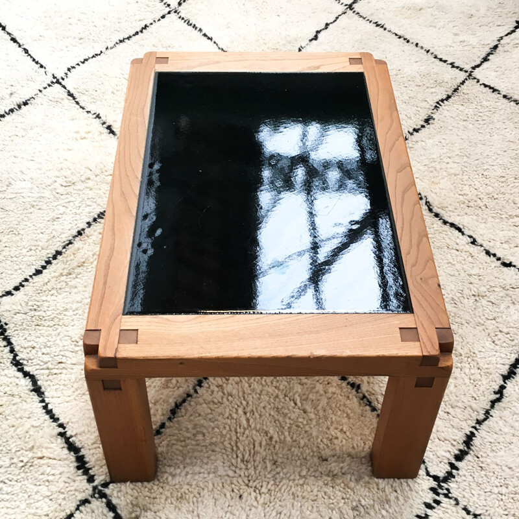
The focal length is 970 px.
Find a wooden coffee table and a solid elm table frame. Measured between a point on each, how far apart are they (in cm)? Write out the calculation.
Wooden coffee table: pixel (265, 244), depth ≈ 187.3 cm
Solid elm table frame: pixel (265, 334), depth ≈ 173.4 cm
Offset across the image ≈ 16.4 cm
Depth offset = 187.3 - 173.4 = 13.9 cm
Distance = √(offset across the image² + depth offset²) = √(16.4² + 13.9²) = 21.5 cm
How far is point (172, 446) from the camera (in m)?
2.03
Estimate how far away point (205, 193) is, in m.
1.96
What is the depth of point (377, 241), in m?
1.88
